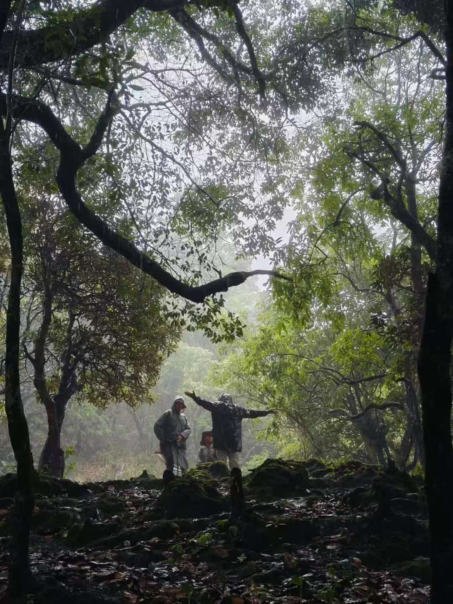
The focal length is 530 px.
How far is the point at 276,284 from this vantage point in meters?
8.61

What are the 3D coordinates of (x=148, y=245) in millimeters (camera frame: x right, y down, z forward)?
(-1168, -843, 7891)

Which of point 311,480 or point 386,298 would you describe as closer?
point 311,480

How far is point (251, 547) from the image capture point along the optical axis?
184 inches

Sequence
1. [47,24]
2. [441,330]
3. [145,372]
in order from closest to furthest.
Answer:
1. [441,330]
2. [47,24]
3. [145,372]

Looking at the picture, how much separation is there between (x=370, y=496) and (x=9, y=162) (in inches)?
188

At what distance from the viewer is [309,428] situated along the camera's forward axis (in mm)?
16984

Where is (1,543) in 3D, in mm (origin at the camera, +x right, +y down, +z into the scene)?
(-2101, 2249, 4922)

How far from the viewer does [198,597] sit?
3.71 metres

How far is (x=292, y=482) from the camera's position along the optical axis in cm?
673

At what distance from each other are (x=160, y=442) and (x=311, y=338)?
249 inches

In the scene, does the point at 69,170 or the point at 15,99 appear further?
the point at 69,170

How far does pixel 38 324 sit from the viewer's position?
763 inches

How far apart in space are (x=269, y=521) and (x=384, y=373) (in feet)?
24.2

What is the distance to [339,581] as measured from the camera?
396cm

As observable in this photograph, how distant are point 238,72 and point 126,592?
29.2 ft

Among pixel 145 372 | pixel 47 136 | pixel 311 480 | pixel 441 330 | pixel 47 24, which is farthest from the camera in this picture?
pixel 145 372

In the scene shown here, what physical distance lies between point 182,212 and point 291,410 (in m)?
8.28

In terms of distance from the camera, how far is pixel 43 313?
10.6 meters

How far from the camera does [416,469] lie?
1059 centimetres

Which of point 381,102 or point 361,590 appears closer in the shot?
point 361,590

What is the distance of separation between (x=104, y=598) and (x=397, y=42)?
12.4 m

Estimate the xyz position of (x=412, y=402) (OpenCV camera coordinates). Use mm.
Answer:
(3725, 2012, 10578)
